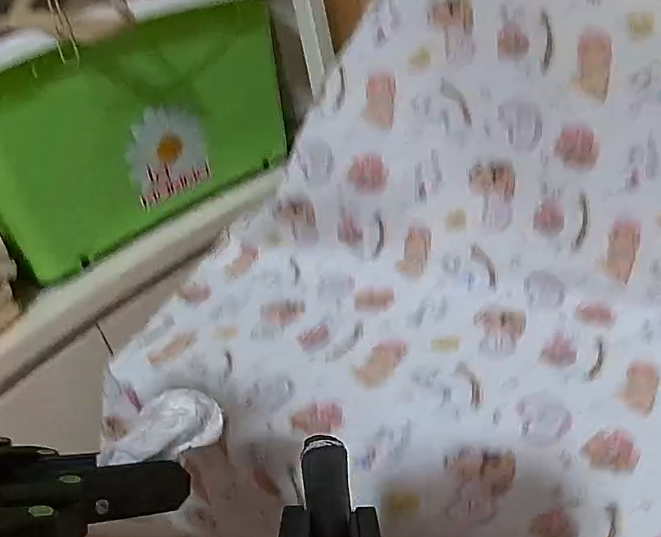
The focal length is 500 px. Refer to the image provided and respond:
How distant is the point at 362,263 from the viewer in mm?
431

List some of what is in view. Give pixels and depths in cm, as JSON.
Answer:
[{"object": "tissue", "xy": [166, 426], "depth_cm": 16.0}, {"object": "daisy label", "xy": [169, 152], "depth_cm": 55.8}, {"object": "dark cylindrical stick", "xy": [327, 495], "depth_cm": 11.1}]

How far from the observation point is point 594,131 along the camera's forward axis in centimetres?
30.0

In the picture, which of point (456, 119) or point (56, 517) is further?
point (456, 119)

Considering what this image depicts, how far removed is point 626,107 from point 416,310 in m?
0.212

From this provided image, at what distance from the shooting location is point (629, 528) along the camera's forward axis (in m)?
0.176

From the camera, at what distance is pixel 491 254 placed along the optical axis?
376 mm

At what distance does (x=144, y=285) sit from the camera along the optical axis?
522mm

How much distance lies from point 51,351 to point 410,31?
1.439 feet

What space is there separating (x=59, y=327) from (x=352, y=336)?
303mm

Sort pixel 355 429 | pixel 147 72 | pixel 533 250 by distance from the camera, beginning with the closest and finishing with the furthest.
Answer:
1. pixel 355 429
2. pixel 533 250
3. pixel 147 72

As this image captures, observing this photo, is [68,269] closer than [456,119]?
No

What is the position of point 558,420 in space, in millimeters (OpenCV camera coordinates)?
(126, 77, 244)

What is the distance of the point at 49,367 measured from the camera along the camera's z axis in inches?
17.44

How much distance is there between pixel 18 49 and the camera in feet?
1.222

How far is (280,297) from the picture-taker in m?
0.415

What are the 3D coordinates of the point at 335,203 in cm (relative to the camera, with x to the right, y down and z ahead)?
(0.4, -5.4, 41.3)
